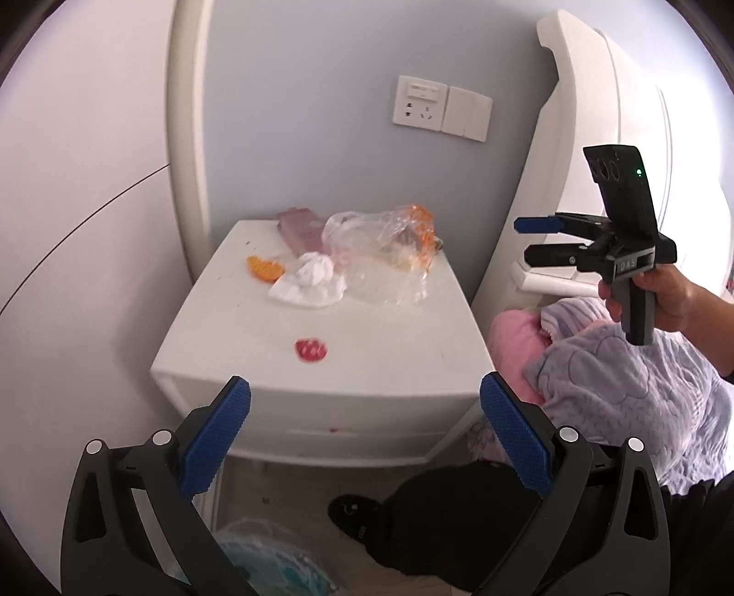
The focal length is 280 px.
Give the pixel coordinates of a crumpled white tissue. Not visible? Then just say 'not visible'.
312,279

